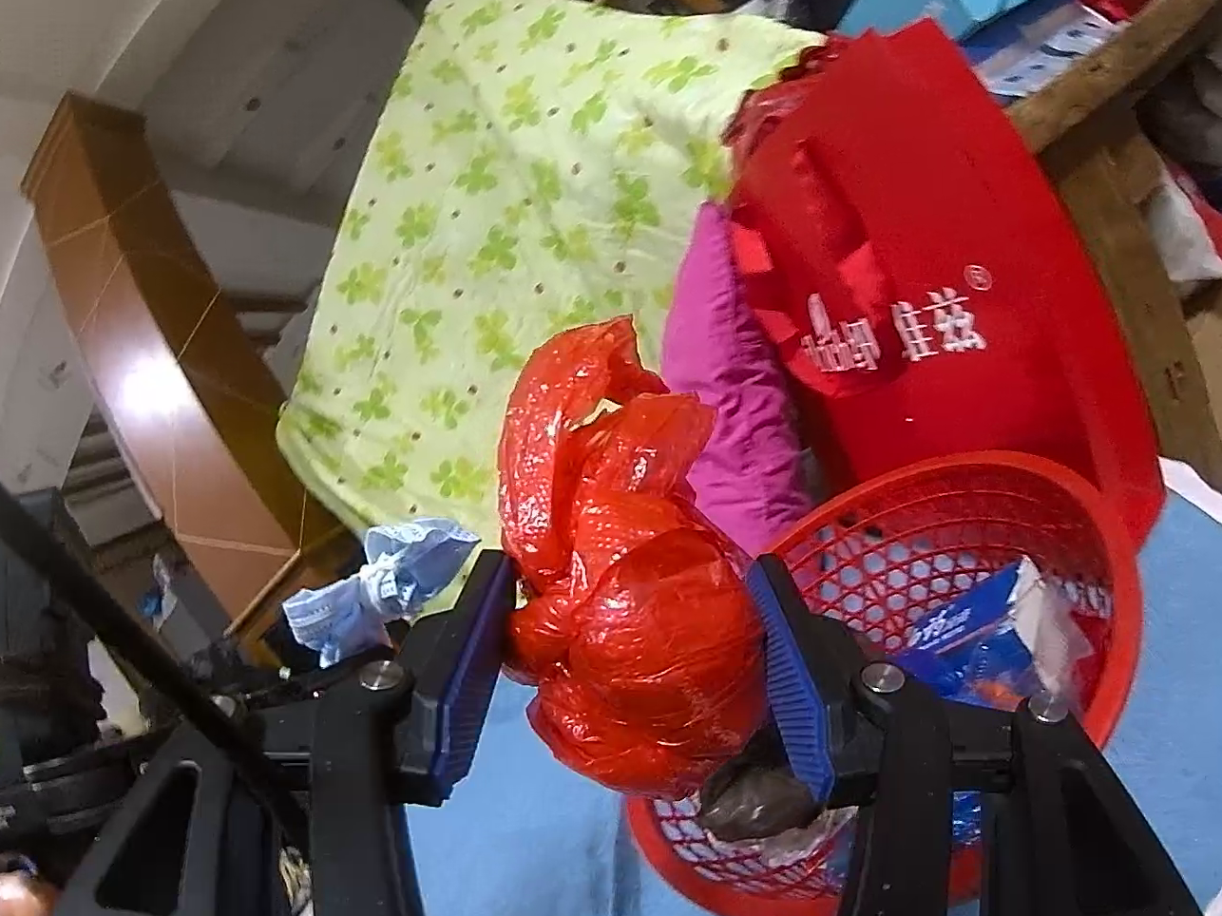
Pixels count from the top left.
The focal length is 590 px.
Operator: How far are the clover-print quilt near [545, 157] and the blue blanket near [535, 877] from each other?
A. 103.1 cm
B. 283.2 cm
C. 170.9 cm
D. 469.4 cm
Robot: A.
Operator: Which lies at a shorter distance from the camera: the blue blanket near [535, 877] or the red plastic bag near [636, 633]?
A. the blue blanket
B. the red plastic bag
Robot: B.
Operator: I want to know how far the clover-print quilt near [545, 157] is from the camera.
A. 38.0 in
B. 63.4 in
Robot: A.
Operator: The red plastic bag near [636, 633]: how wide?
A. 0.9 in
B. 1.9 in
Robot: B.
